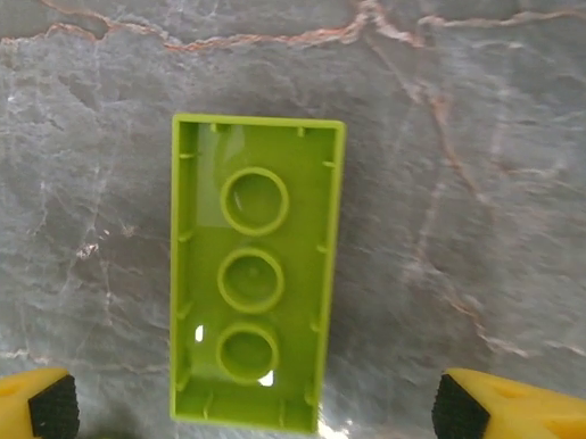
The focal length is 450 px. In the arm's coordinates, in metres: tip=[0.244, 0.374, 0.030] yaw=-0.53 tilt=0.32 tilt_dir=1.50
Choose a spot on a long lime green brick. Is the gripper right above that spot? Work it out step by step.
Long lime green brick: pixel (255, 185)
Spot straight below the gripper: (256, 383)
Offset right in the picture ≈ -0.001 m
Offset up in the picture ≈ 0.043 m
Picture right, in the arm's axes = (cos(yaw), sin(yaw)) = (cos(-0.53), sin(-0.53)) = (0.863, -0.506)
Picture up, in the arm's axes = (-sin(yaw), cos(yaw)) = (0.506, 0.863)
Move = offset right × picture right + offset up × picture up = -0.001 × (0.863, -0.506) + 0.043 × (0.506, 0.863) = (0.021, 0.038) m
Target = tip + move = (0.244, 0.374) + (0.021, 0.038) = (0.265, 0.412) m
Length of the move = √(0.021² + 0.038²) = 0.043 m
Lined up (within 0.02 m)? 0.043 ≥ 0.02, so no
